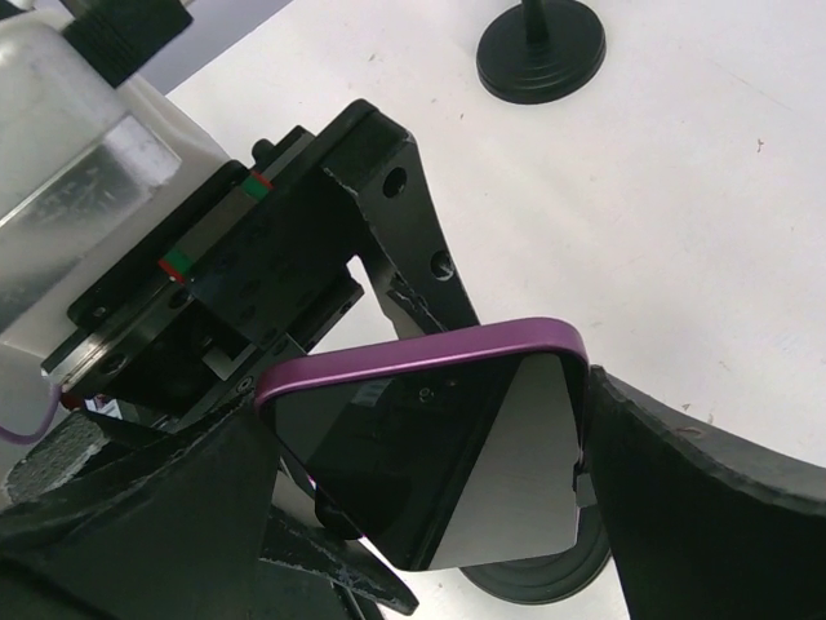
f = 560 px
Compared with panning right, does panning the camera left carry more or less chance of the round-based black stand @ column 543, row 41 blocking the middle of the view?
Less.
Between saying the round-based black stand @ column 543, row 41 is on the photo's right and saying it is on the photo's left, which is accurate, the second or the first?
The first.
